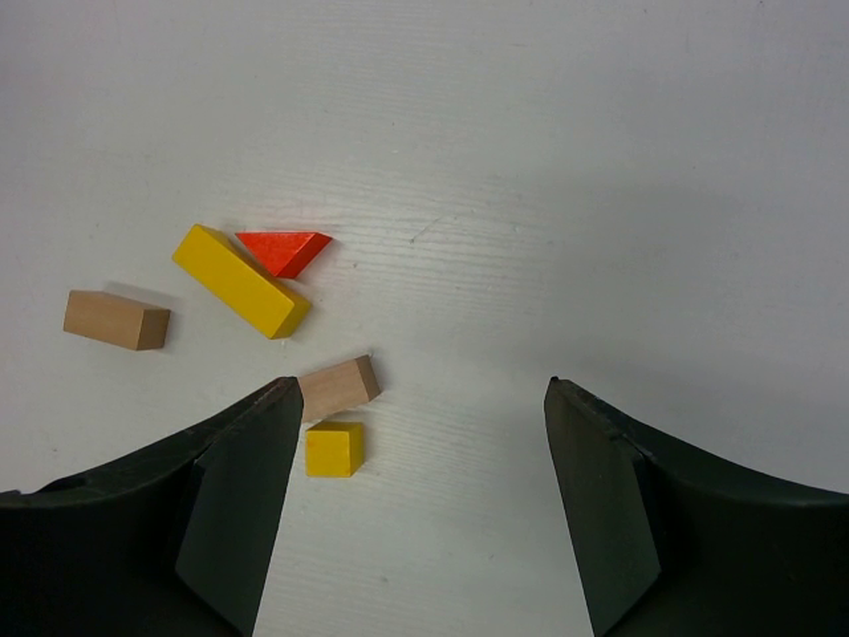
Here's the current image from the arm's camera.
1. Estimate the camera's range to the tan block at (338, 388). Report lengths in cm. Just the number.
27.6
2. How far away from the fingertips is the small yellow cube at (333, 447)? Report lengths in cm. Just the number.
14.4
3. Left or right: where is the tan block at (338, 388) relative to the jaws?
left
